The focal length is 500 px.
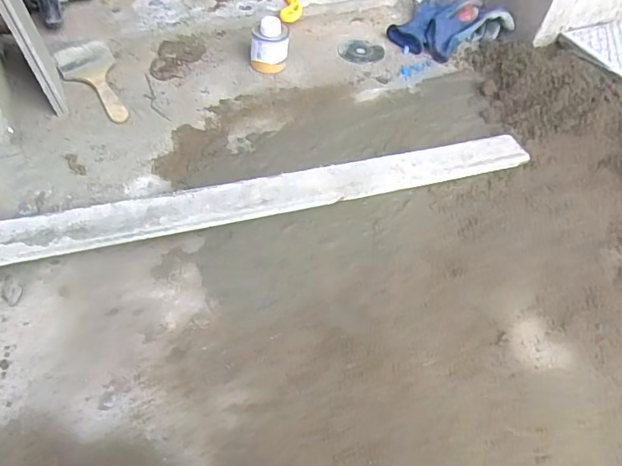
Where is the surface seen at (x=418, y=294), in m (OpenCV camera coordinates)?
(0.141, 0.081, 0.667)

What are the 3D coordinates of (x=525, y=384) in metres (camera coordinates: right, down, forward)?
(0.256, 0.182, 0.613)

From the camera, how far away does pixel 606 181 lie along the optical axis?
0.813 meters

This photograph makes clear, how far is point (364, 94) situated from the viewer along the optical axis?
87.2 cm

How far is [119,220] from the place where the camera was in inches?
24.85

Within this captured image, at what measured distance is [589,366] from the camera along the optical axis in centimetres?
63.8

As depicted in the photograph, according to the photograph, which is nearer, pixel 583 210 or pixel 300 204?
pixel 300 204

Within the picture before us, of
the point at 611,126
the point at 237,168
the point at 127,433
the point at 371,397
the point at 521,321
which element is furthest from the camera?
the point at 611,126

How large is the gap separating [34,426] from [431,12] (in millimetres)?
975

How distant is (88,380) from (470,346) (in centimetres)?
46.0

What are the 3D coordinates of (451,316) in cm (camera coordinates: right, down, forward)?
(18.0, 10.7, 65.4)

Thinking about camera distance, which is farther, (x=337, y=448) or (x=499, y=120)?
(x=499, y=120)

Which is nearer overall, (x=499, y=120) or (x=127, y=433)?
(x=127, y=433)

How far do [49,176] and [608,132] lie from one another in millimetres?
879

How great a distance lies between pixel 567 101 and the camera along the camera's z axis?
86.2 cm

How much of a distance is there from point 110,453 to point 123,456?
0.014m

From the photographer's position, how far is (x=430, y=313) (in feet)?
2.141

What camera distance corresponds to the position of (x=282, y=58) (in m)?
0.875

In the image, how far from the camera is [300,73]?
2.934 ft

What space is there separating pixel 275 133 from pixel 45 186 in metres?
0.355

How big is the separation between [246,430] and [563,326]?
0.427 m

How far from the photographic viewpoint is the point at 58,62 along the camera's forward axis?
813 mm

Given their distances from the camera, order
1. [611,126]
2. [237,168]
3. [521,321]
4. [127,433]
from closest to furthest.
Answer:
[127,433] < [521,321] < [237,168] < [611,126]
